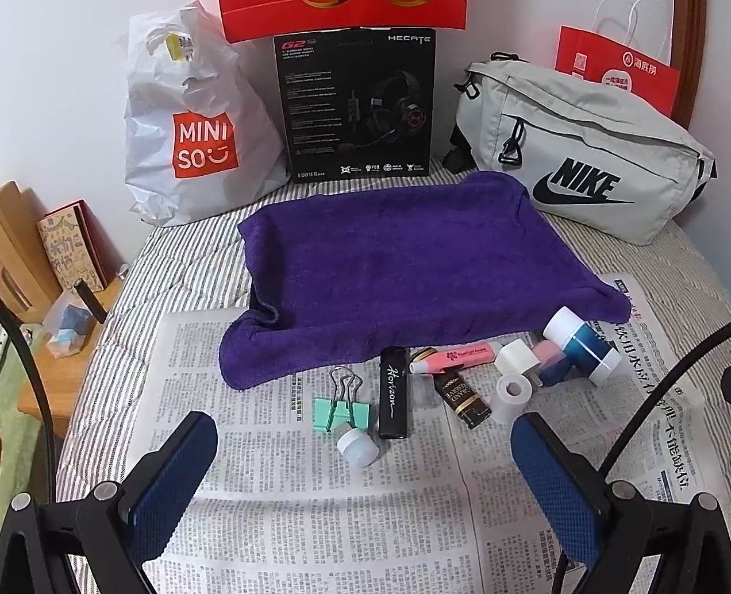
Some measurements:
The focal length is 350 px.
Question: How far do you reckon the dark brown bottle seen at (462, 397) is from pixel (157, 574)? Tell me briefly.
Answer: About 27.5 cm, straight-line.

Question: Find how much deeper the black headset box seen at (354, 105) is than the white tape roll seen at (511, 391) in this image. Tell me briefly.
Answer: I'd say 18.7 cm.

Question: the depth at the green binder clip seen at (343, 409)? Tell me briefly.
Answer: Somewhere near 25.1 cm.

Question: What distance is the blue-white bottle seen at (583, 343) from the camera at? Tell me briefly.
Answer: It's 26.1 cm away.

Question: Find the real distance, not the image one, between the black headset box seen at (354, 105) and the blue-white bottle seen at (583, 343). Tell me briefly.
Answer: Best guess: 40.2 cm.

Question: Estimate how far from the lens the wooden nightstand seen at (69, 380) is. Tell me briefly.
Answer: Approximately 47.8 cm.

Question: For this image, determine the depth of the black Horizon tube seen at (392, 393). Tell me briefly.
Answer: The black Horizon tube seen at (392, 393) sits about 26.4 cm away.

